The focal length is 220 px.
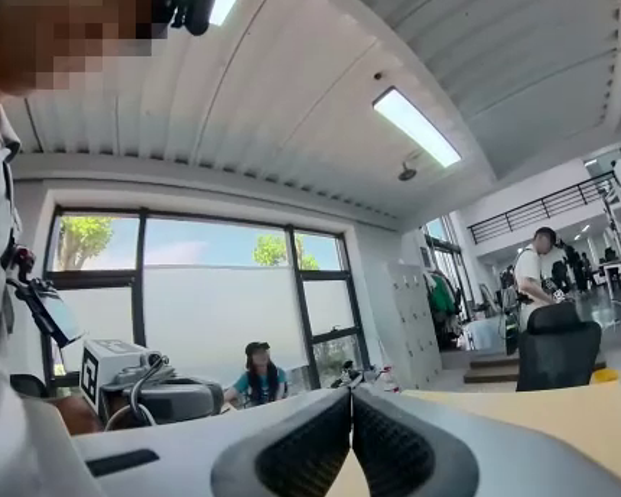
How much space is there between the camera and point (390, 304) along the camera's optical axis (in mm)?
2637

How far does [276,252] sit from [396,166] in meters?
1.831

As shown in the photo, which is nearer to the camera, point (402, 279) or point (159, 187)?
point (159, 187)

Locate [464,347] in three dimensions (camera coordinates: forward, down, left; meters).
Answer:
(3.024, 1.726, -2.705)

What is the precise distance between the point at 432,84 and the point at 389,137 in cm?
78.3

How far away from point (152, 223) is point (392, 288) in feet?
9.343

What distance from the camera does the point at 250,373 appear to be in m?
1.758

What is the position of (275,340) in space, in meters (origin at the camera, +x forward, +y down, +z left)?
(2.372, 1.026, 0.426)

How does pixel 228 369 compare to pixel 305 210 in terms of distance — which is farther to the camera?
pixel 305 210

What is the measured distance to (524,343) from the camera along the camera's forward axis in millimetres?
851

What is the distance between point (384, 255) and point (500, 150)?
232.0 cm

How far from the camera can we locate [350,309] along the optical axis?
3078 mm

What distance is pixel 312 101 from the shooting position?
1670 millimetres

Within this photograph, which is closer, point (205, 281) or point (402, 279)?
point (205, 281)

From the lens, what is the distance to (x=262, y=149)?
2105 millimetres

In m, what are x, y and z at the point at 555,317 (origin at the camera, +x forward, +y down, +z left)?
(0.706, 0.332, -1.325)

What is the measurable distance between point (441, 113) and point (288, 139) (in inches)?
58.06

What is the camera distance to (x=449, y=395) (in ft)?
2.365

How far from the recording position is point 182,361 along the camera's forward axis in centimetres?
181.4

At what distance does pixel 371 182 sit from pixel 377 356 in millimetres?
2405

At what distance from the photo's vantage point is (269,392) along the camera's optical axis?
5.477ft
